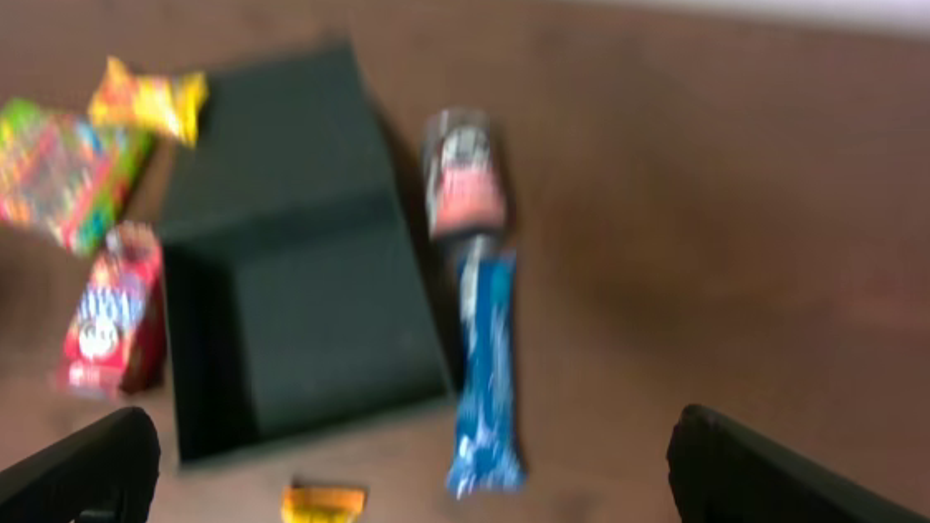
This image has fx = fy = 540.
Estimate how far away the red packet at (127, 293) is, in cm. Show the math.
Real size: about 15.3 cm
Edges: (103, 394), (145, 225)
Size in the image = sqrt((145 - 103)^2 + (394 - 225)^2) = 174 px
Depth = focal length * real size / size in the image = 540 * 15.3 / 174 = 47.5 cm
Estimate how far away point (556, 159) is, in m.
0.530
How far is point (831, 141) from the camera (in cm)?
51.6
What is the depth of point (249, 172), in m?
0.522
